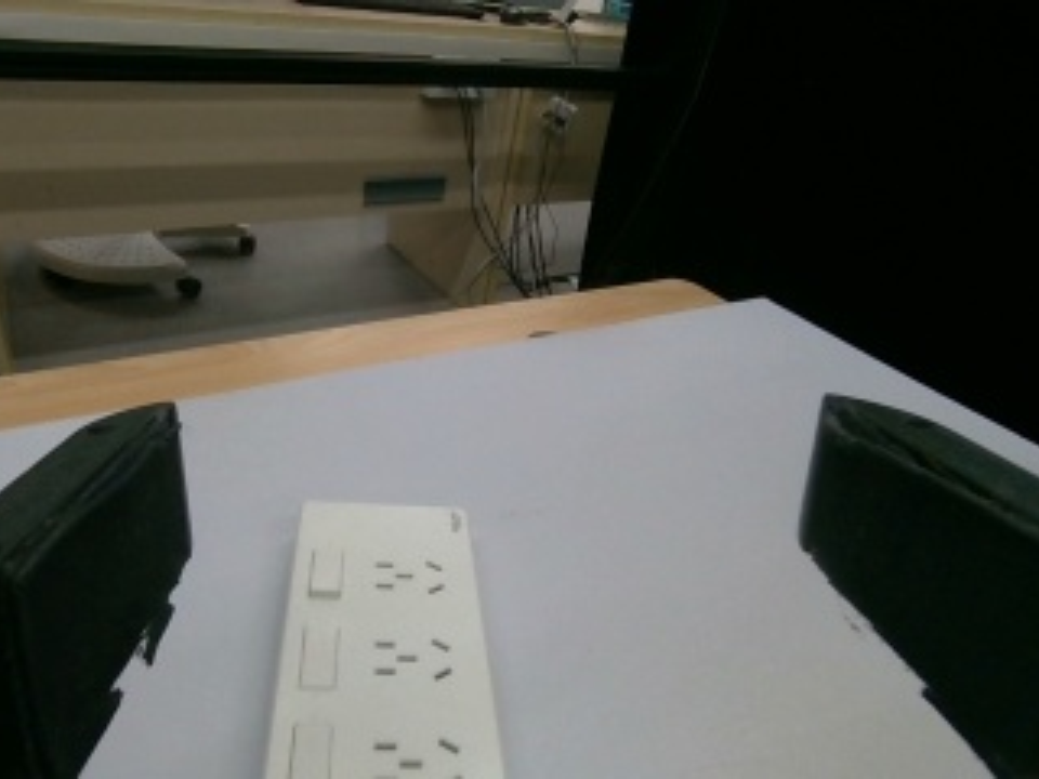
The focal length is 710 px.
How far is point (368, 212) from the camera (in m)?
1.651
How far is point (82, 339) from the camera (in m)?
1.681
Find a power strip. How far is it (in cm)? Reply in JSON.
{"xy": [381, 686], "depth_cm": 27.6}
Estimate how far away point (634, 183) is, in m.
1.534
